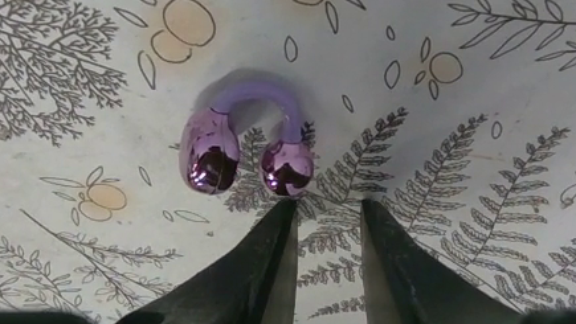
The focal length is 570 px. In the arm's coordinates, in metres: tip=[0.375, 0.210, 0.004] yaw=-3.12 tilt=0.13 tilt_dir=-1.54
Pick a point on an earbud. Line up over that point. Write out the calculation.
Earbud: pixel (207, 154)
Going straight down, the gripper lands at: (328, 208)
Error right in the image ≈ -0.025 m
Error up in the image ≈ 0.032 m
Image right, in the arm's axes = (cos(yaw), sin(yaw)) = (cos(-3.12), sin(-3.12)) = (-1.000, -0.022)
Image up, in the arm's axes = (-sin(yaw), cos(yaw)) = (0.022, -1.000)
Move = error right * image right + error up * image up = -0.025 * (-1.000, -0.022) + 0.032 * (0.022, -1.000) = (0.026, -0.031) m
New position = tip + move = (0.375, 0.210) + (0.026, -0.031) = (0.401, 0.179) m
Length of the move = sqrt(0.026^2 + (-0.031)^2) = 0.040 m
Lined up already (within 0.02 m)? 0.040 >= 0.02, so no
